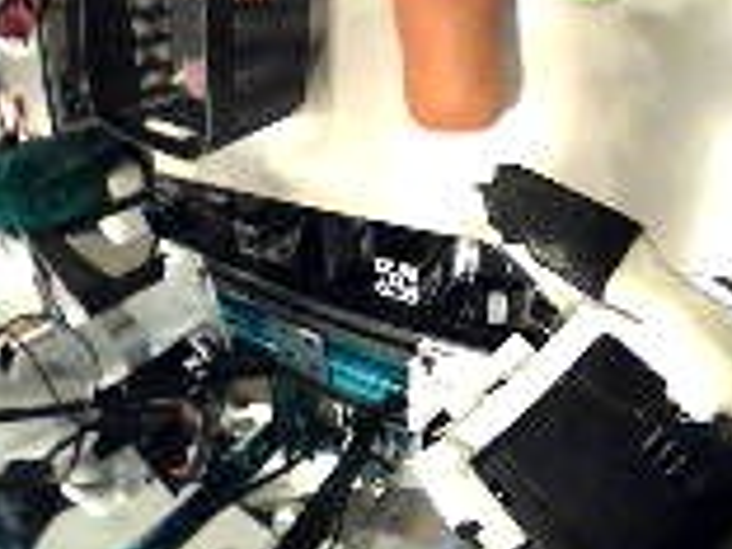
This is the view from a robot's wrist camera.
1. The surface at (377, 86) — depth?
From the viewpoint of this photo, the surface at (377, 86) is 306 millimetres away.
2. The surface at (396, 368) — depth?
From the viewpoint of this photo, the surface at (396, 368) is 426 millimetres away.
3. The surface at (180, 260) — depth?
From the viewpoint of this photo, the surface at (180, 260) is 570 millimetres away.
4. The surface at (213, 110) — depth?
From the viewpoint of this photo, the surface at (213, 110) is 247 millimetres away.
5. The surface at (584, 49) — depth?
From the viewpoint of this photo, the surface at (584, 49) is 205 millimetres away.
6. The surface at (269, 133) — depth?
From the viewpoint of this photo, the surface at (269, 133) is 407 millimetres away.
